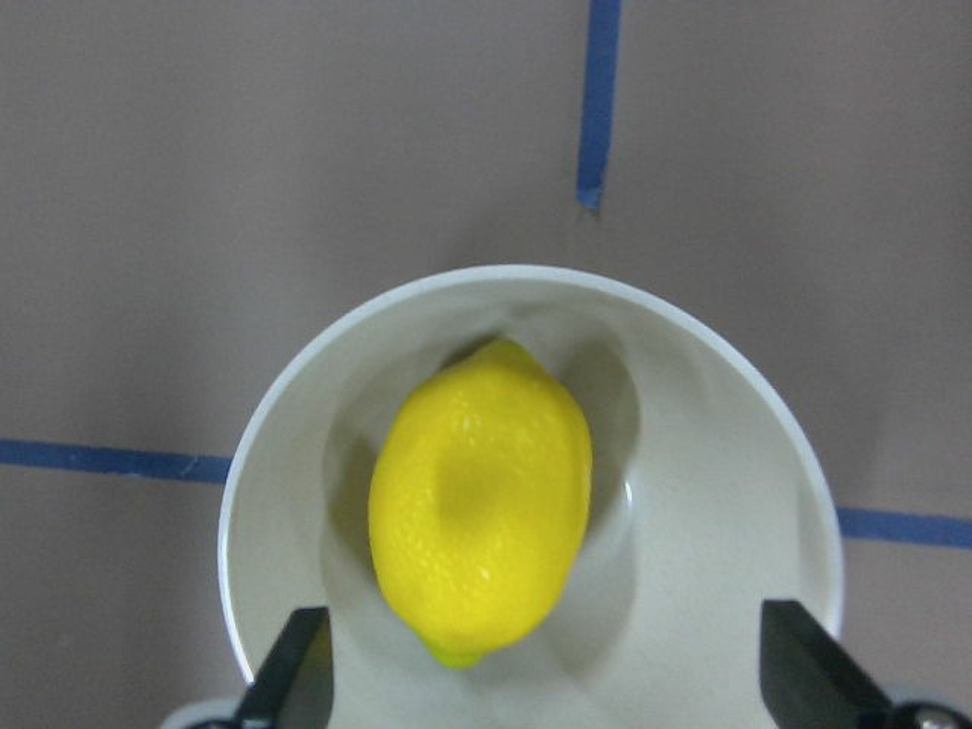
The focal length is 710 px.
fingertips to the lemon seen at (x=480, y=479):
left: 0.014 meters; up: 0.020 meters; forward: 0.045 meters
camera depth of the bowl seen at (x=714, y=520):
0.228 meters
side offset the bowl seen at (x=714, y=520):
right: 0.061 meters
